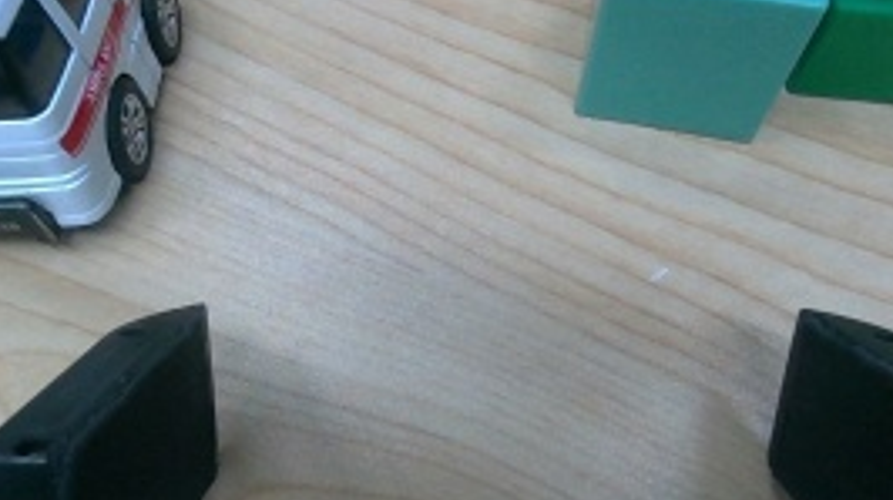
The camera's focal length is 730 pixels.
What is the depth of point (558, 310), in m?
0.113
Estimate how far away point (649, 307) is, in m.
0.113
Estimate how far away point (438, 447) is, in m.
0.102
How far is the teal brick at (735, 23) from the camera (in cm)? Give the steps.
Real span ≈ 3.2 cm
Endpoints: (599, 1), (811, 36)
Span in pixels = √((811 − 599)² + (36 − 1)²) = 215 px
Distance = focal length × real span ÷ span in pixels = 730 × 3.2 ÷ 215 = 10.9 cm
